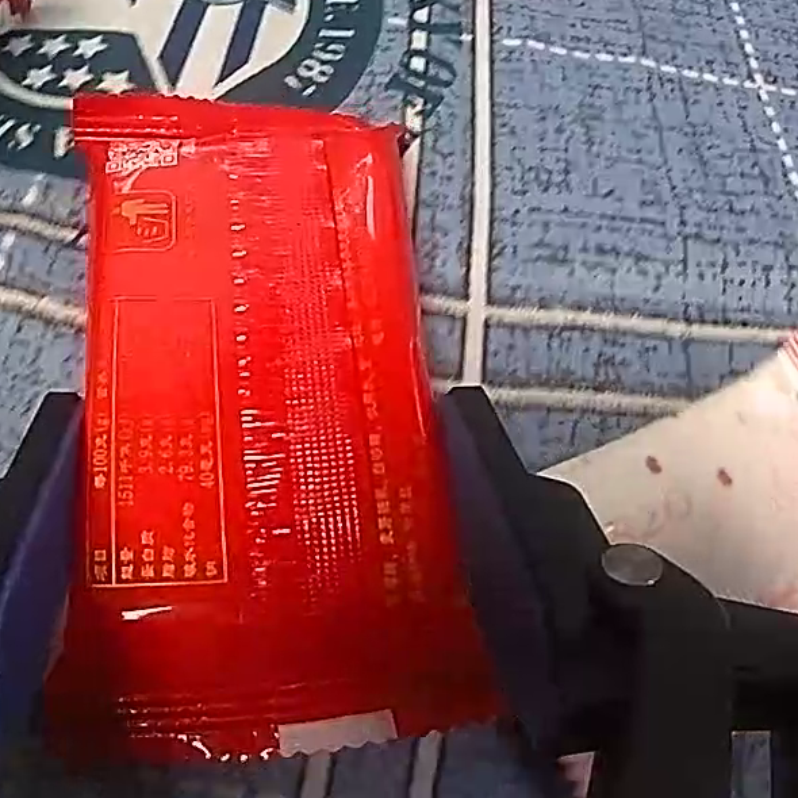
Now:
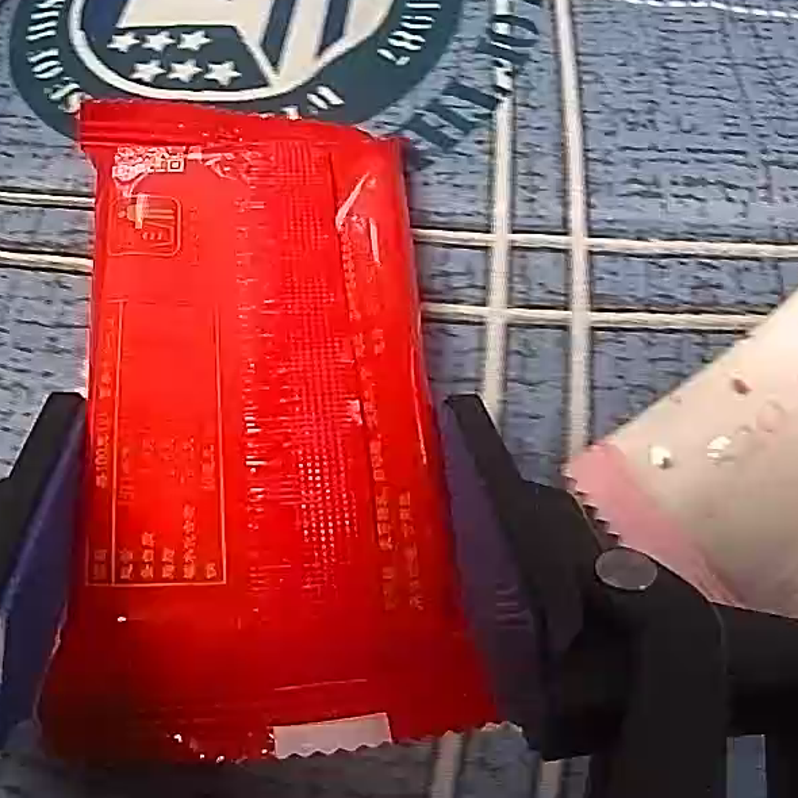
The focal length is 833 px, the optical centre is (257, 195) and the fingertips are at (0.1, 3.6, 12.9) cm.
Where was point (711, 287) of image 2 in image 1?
[615, 365]
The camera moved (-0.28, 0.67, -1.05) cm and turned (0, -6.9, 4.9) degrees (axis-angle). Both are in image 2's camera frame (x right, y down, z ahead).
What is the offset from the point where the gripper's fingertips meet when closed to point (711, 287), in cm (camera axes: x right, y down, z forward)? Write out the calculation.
Same point in image 1: (615, 365)
Lens distortion: large, but it mostly cancels out here
Corrected for the turn = (615, 365) rotated by (0, 6.9, -4.9) degrees = (755, 338)
Shift in y = 338 - 287 = 51 px
Pixels from centre = 338 - 195 = 143 px
Depth = (focal length * move down - pixels from centre * move ahead) / shift = (833 * 0.67 - 143 * (-1.05)) / 51 = (558.11 - (-150.15)) / 51 = 708.26 / 51 = 13.9 cm
Right of the camera: about 8.5 cm
Down from the camera: about 1.7 cm
Offset = (right, down, depth) - fingertips = (8.5, 1.7, 13.9) - (0.1, 3.6, 12.9) = (8.4, -1.9, 1.0) cm
Would the fingertips close on that exact spot? no
